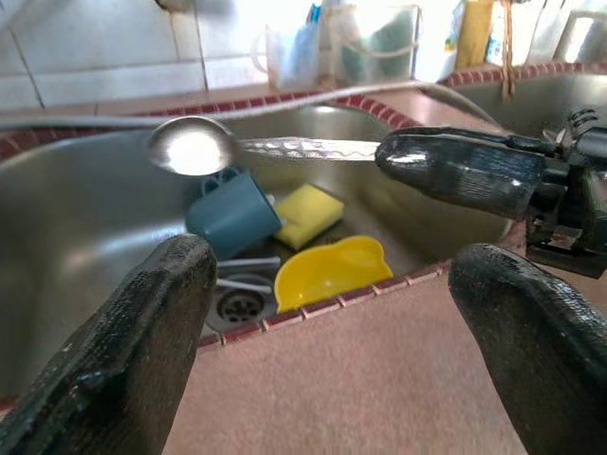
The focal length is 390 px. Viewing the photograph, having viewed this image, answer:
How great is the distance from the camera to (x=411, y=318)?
18.0cm

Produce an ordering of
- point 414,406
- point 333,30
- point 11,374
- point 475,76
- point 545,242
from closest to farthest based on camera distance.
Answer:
point 414,406 < point 545,242 < point 11,374 < point 333,30 < point 475,76

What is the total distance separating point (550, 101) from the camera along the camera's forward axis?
65.3cm

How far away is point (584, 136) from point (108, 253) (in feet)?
1.49

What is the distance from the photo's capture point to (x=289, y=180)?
1.718 ft

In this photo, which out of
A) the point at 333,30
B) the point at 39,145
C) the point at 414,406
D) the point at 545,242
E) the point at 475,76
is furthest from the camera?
the point at 475,76

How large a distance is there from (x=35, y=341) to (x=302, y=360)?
28.7 centimetres

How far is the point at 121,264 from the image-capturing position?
17.55 inches

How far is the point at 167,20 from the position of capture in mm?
447

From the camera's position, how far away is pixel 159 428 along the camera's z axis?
7.1cm

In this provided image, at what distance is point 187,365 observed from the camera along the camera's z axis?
0.275ft

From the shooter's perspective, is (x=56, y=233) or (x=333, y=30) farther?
(x=333, y=30)

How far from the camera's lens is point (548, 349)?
0.217 feet

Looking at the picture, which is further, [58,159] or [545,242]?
[58,159]

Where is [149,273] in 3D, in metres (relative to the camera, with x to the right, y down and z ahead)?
(-0.031, 0.009, 0.076)

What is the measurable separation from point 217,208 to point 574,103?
64.1cm

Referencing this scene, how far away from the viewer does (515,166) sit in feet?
0.53

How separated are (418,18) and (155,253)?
1.711 feet

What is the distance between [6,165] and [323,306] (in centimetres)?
34.2

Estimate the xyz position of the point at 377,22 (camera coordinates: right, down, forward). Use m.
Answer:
(0.083, -0.234, 0.437)

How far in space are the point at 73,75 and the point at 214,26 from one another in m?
0.17

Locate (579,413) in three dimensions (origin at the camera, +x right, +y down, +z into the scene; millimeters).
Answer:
(43, 30, 60)

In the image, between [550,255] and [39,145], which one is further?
[39,145]
